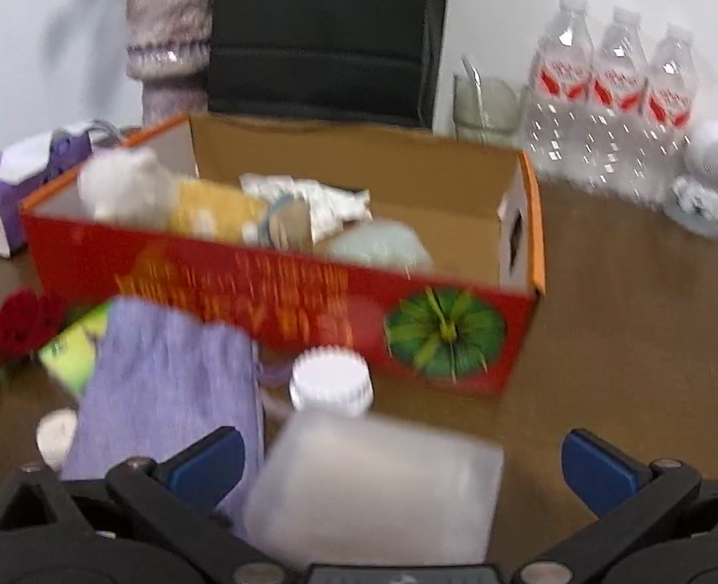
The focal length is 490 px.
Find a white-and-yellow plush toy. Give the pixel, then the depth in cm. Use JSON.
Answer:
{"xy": [153, 191], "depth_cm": 27.7}

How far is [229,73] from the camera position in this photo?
0.521 meters

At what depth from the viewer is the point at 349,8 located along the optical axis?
0.447 meters

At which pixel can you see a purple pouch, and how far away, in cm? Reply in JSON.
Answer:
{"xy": [166, 387], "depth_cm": 22.4}

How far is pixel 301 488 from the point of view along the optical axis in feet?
0.542

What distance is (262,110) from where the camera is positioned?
53.6 cm

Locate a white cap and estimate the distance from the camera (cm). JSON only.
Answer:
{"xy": [332, 379], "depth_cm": 23.7}

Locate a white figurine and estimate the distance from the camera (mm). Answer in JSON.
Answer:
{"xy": [709, 178], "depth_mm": 450}

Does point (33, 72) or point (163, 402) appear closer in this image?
point (163, 402)

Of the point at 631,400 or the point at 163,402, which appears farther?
the point at 631,400

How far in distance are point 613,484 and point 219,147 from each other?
46.3 centimetres

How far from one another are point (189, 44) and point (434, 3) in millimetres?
300

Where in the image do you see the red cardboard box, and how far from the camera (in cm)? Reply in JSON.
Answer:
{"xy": [285, 296], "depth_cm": 24.8}

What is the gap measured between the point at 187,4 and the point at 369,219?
14.89 inches

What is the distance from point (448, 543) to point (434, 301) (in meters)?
0.113

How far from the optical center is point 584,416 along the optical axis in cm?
24.2

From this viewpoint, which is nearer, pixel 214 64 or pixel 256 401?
pixel 256 401

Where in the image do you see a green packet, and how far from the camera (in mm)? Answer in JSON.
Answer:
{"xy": [73, 352], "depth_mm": 238}

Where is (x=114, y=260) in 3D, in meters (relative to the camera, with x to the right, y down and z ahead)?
(-0.147, -0.020, 0.267)

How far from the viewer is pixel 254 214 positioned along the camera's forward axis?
30.0 centimetres

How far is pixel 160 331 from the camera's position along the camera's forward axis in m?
0.244

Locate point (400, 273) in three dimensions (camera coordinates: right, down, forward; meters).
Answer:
(0.019, -0.008, 0.222)

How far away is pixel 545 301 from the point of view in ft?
1.093
